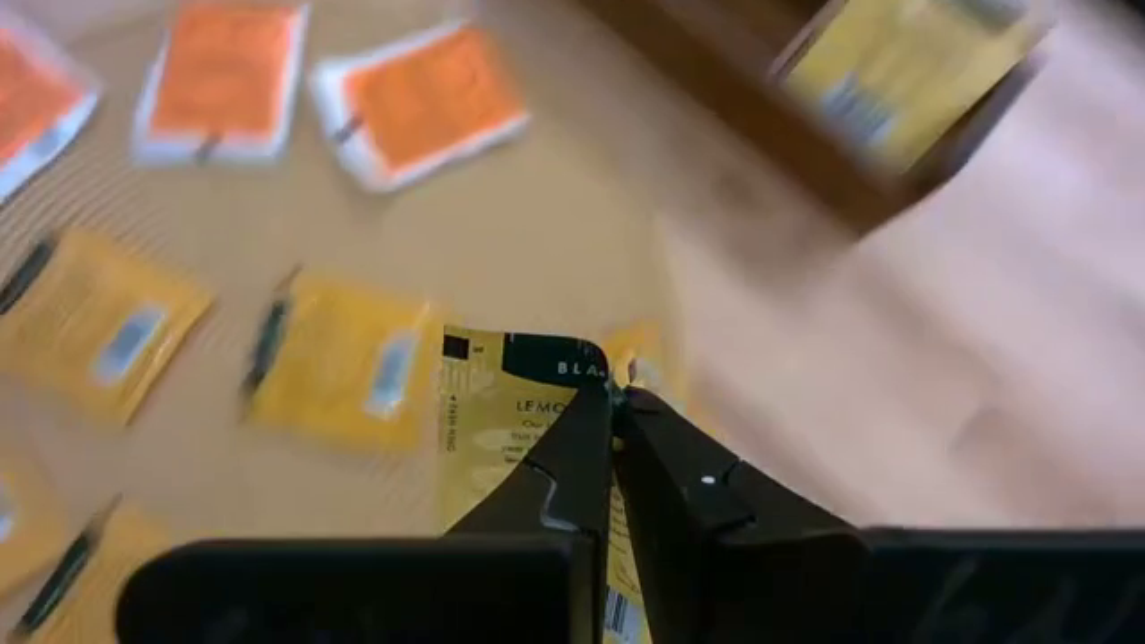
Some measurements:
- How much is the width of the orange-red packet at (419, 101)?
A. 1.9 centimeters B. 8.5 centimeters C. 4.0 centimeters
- B
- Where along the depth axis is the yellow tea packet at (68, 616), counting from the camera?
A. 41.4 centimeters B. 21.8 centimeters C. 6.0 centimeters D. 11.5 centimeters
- B
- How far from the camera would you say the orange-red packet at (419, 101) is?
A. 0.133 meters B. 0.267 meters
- B
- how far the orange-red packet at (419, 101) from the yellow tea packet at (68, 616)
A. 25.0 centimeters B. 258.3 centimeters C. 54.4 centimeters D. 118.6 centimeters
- A
